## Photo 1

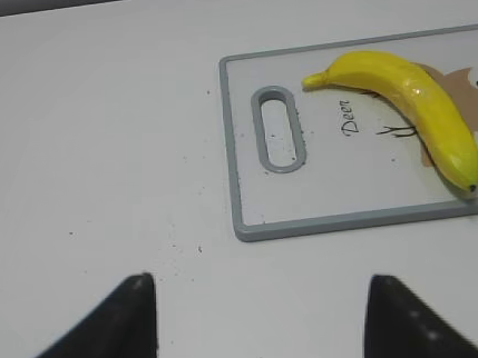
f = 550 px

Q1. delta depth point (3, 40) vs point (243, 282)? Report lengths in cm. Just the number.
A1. 23.0

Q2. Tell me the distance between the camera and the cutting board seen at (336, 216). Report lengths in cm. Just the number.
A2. 41.1

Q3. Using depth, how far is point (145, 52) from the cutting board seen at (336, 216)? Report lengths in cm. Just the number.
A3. 29.2

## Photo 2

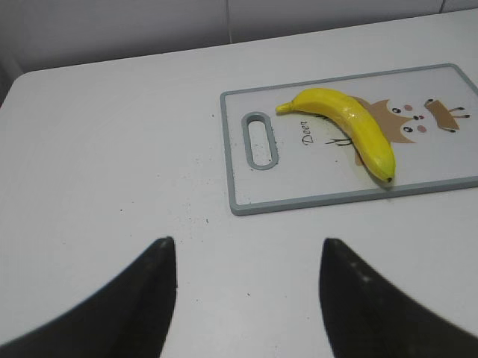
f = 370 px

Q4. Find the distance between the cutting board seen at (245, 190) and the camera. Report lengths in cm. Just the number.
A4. 43.1

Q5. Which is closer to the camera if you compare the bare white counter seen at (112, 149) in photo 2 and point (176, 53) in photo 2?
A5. bare white counter seen at (112, 149) in photo 2

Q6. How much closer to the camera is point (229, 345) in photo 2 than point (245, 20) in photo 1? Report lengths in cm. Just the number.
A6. 28.0

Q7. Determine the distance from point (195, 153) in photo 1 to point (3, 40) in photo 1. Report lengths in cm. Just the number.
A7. 30.0

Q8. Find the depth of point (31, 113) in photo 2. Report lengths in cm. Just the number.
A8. 57.2

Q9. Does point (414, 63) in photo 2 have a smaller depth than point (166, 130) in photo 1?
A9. no

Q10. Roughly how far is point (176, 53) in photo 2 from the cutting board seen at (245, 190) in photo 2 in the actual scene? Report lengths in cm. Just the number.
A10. 34.3

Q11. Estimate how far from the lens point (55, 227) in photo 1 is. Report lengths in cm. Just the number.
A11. 43.9

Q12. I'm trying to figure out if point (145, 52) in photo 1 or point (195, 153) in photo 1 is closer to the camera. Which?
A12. point (195, 153) in photo 1

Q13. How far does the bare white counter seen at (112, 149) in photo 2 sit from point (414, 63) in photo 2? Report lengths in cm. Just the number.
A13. 47.2

